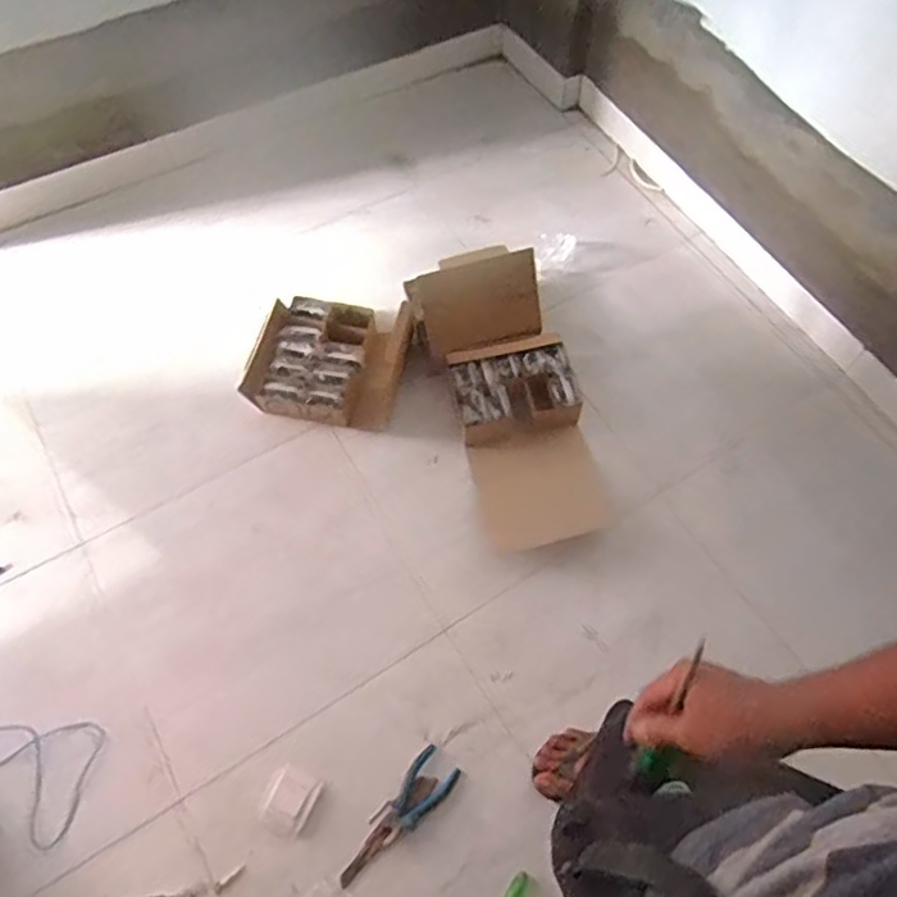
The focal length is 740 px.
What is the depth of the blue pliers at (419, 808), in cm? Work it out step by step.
Edge pixels: (458, 768), (396, 836)
True size parallel to the image plane: about 14.4 cm
Apparent size = sqrt((458 - 396)^2 + (836 - 768)^2) = 92 px
Distance from the camera = focal length * true size / apparent size = 740 * 14.4 / 92 = 115.8 cm
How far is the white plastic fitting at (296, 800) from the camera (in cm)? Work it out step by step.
Edge pixels: (305, 771), (272, 830)
True size parallel to the image plane: about 10.8 cm
Apparent size = sqrt((305 - 272)^2 + (830 - 771)^2) = 68 px
Distance from the camera = focal length * true size / apparent size = 740 * 10.8 / 68 = 117.5 cm
